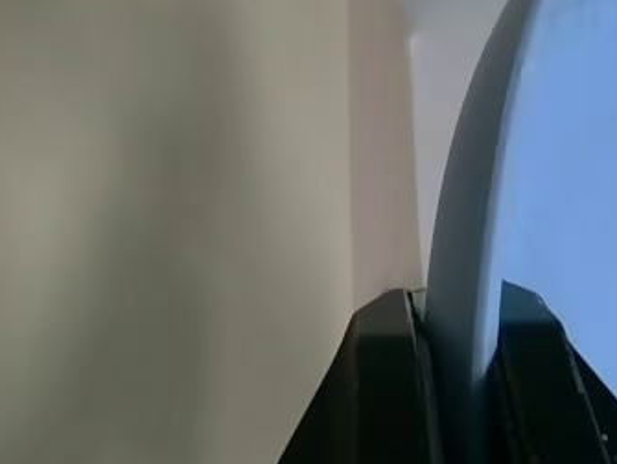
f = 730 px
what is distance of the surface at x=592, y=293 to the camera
About 0.127 metres
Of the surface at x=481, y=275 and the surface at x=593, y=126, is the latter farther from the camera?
Yes
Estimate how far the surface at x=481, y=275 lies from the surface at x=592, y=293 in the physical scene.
About 0.066 metres
